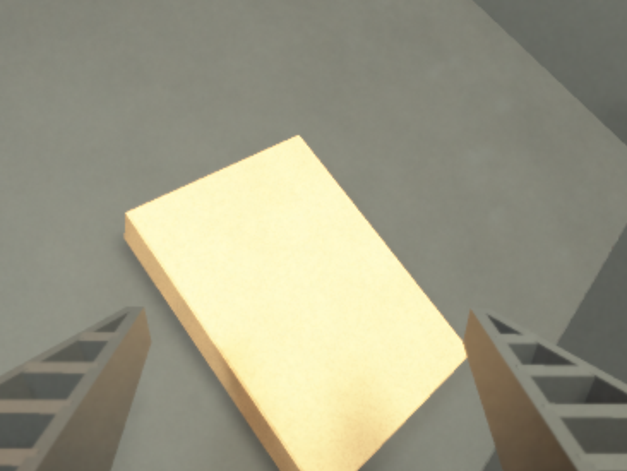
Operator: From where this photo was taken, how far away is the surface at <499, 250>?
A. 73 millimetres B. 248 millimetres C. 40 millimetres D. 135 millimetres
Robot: B
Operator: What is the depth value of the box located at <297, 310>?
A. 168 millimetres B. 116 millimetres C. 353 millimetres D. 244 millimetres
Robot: A
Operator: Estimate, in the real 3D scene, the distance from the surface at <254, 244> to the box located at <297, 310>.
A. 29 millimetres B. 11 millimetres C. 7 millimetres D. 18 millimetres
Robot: A
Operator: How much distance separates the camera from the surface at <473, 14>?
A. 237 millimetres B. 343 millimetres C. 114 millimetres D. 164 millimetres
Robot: B
